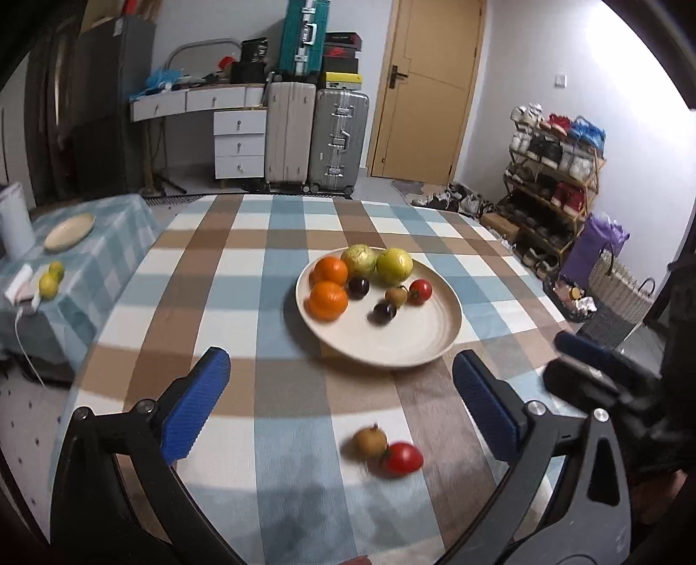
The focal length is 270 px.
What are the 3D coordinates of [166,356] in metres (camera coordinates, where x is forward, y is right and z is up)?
(0.251, -0.203, -0.097)

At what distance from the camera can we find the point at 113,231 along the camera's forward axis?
24.51 inches

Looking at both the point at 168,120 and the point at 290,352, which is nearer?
the point at 290,352

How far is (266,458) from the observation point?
0.190 m

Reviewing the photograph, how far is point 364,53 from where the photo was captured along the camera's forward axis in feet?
6.157

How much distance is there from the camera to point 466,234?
2.057ft

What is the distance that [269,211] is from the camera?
575 mm

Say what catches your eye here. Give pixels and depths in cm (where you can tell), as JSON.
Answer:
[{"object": "loose brown fruit", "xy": [370, 441], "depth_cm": 19.4}, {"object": "shoe rack", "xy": [553, 191], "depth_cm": 135.4}, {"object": "loose red tomato", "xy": [403, 459], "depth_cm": 18.2}, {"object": "cream plate", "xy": [444, 343], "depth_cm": 30.7}, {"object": "white container", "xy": [15, 222]}, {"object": "empty plate", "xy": [70, 231]}]

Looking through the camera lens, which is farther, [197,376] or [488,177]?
[488,177]

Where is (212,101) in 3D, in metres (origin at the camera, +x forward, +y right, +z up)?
(1.517, -0.962, 1.274)

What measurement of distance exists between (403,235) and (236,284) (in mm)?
354

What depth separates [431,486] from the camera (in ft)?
0.590

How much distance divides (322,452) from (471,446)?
6.08 inches

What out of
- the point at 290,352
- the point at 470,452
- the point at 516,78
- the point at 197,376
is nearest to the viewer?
the point at 197,376

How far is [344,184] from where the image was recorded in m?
2.106

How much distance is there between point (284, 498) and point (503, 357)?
12.88 inches

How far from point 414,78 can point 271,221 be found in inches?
101.05

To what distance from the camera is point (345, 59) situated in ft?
5.399
